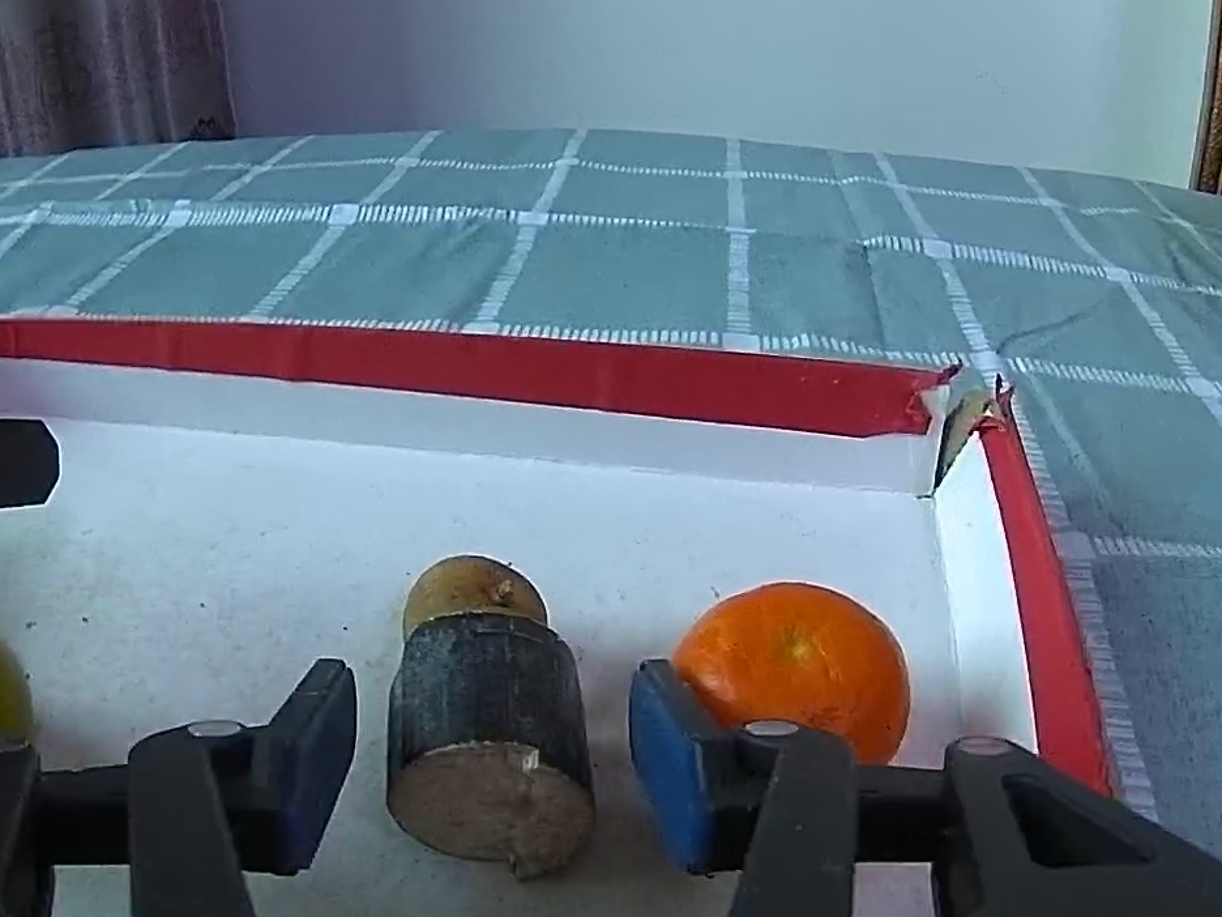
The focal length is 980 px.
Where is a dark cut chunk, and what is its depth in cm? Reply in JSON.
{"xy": [488, 729], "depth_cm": 14.8}
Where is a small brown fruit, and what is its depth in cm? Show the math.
Location: (460, 592)
Edge pixels: (406, 598), (535, 588)
Size in the image = √((535 − 406)² + (598 − 588)²) = 129 px
Actual size ≈ 2.5 cm
Distance = focal length × actual size ÷ size in the image = 980 × 2.5 ÷ 129 = 19.0 cm
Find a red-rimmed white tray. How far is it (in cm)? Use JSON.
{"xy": [453, 363], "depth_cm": 26.1}
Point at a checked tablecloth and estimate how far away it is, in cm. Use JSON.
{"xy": [636, 233], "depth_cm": 41.7}
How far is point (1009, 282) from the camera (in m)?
0.365
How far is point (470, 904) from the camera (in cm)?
15.5
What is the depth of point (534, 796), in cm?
14.7
